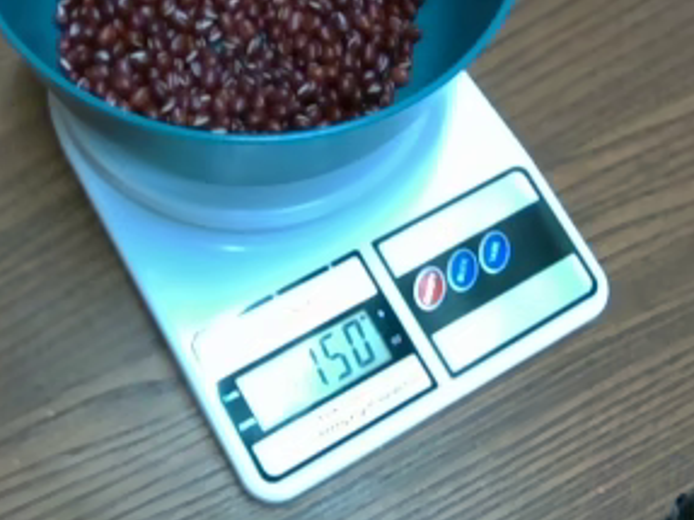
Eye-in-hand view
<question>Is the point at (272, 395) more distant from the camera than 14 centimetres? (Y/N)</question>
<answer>Y</answer>
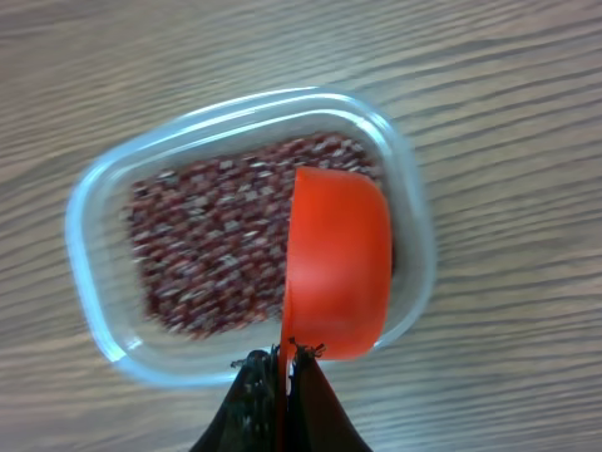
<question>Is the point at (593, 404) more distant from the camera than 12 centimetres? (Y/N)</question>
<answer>Y</answer>
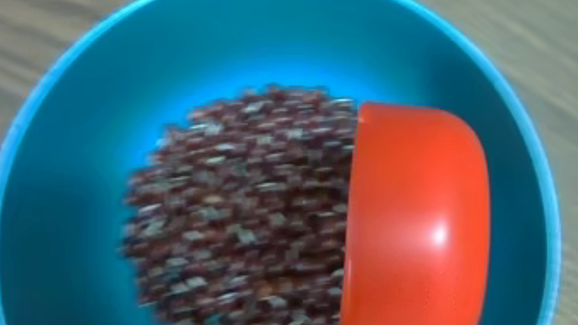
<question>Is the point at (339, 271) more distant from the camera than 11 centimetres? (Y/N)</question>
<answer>Y</answer>
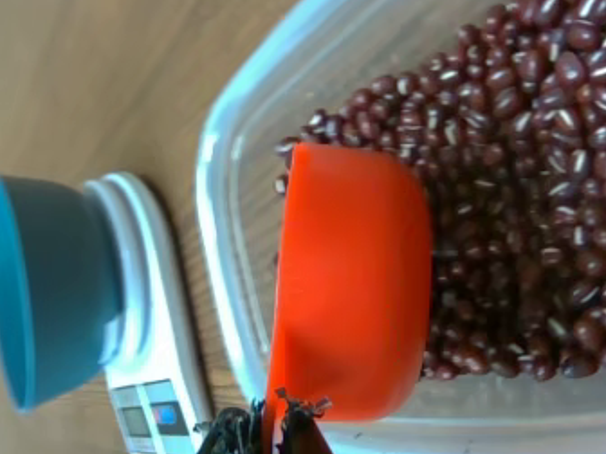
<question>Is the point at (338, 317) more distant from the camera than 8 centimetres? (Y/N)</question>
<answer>Y</answer>
